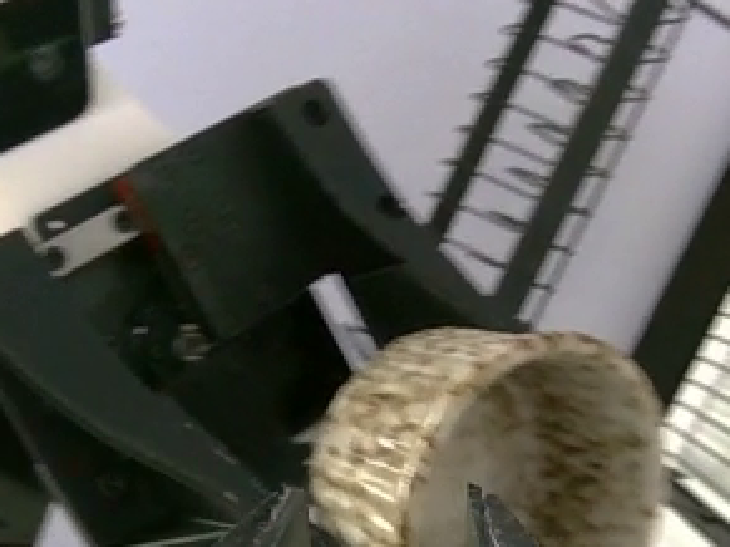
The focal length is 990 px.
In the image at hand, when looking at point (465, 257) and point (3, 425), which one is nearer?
point (3, 425)

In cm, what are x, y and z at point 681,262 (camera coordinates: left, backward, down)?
(-22.4, -69.3, -0.8)

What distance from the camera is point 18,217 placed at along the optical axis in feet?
0.823

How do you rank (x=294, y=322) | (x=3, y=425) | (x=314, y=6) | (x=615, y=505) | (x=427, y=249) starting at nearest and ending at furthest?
(x=615, y=505) → (x=427, y=249) → (x=294, y=322) → (x=3, y=425) → (x=314, y=6)

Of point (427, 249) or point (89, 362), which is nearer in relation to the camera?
point (89, 362)

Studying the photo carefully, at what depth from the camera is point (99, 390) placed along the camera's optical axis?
0.704 feet

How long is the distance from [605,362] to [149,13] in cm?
61.7

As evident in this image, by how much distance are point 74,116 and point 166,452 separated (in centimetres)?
10.1

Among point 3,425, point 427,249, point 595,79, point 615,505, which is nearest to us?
point 615,505

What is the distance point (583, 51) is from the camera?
24.78 inches

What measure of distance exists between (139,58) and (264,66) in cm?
9.0

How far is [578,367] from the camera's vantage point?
0.663 feet

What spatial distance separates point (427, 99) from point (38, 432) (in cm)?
59.2

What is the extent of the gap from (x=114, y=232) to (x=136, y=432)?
65 mm

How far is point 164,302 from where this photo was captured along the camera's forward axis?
26.9cm

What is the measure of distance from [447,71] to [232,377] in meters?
0.553

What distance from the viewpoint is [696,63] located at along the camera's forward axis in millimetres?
804

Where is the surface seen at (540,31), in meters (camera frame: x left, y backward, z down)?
(-0.112, -0.639, -0.152)

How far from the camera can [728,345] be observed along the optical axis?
687mm

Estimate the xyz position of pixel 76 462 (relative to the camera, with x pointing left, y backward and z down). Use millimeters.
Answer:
(67, -228, 44)

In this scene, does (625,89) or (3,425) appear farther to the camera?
(625,89)

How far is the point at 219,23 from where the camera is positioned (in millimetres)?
749

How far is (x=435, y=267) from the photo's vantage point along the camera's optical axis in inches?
9.87
